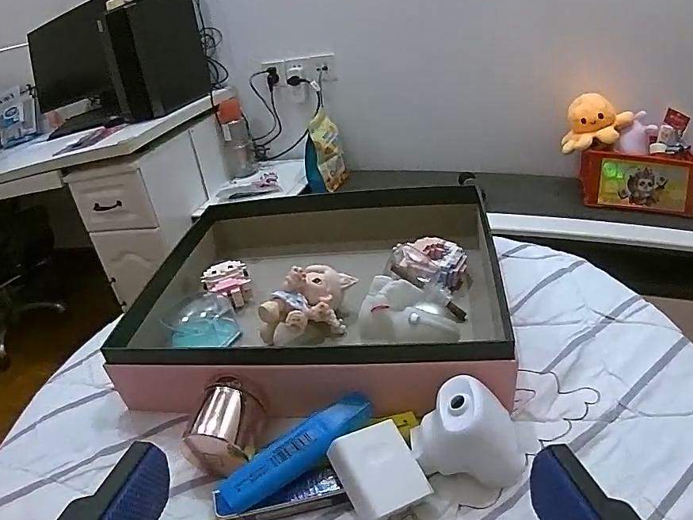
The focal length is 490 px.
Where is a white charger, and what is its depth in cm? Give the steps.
Pixel: (378, 472)
Edge pixels: (343, 489), (414, 454)
Span in the image = √((414 - 343)² + (489 - 454)²) = 79 px
Actual span ≈ 4.3 cm
Depth = focal length × actual span / span in the image = 490 × 4.3 / 79 = 26.7 cm
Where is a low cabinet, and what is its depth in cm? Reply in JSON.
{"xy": [608, 234], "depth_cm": 103.8}
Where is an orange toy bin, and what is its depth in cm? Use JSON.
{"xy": [641, 182], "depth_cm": 106.2}
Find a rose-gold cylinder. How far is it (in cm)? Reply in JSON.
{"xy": [224, 421], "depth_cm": 28.0}
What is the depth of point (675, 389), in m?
0.28
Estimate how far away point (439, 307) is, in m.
0.32
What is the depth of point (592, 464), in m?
0.25
